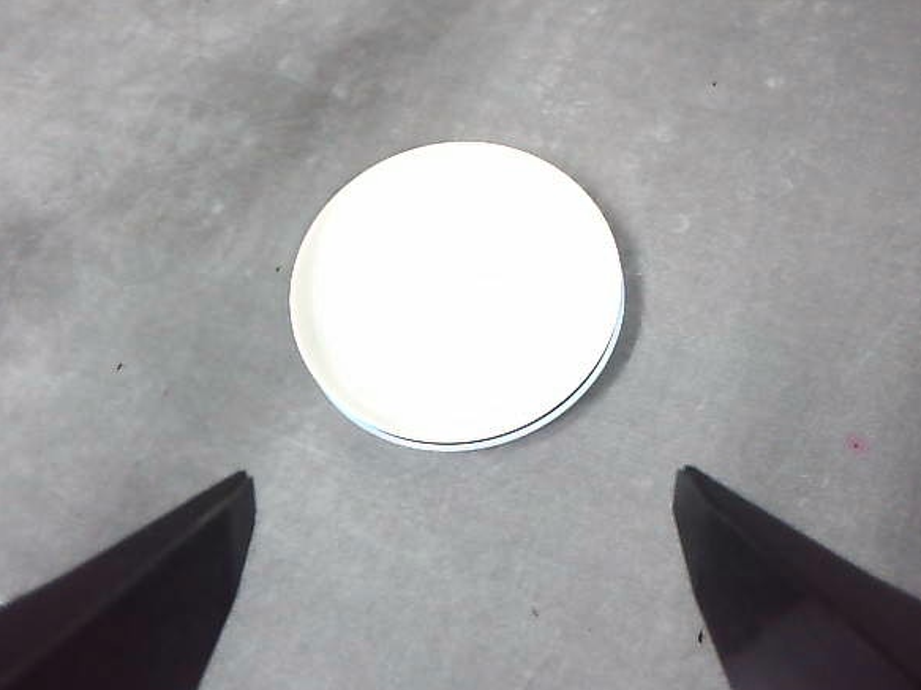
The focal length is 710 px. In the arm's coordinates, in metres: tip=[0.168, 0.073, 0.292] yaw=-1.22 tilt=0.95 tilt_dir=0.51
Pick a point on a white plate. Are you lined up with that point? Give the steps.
White plate: at (457, 283)
Spot straight below the gripper: (577, 675)
Error right in the picture ≈ -0.060 m
Error up in the picture ≈ 0.228 m
Picture right, in the arm's axes = (cos(yaw), sin(yaw)) = (cos(-1.22), sin(-1.22)) = (0.344, -0.939)
Picture up, in the arm's axes = (-sin(yaw), cos(yaw)) = (0.939, 0.344)
Move = error right × picture right + error up × picture up = -0.060 × (0.344, -0.939) + 0.228 × (0.939, 0.344) = (0.193, 0.135) m
New position = tip + move = (0.168, 0.073) + (0.193, 0.135) = (0.361, 0.208) m
Length of the move = √(0.193² + 0.135²) = 0.236 m
Lined up (within 0.02 m)? 0.236 ≥ 0.02, so no
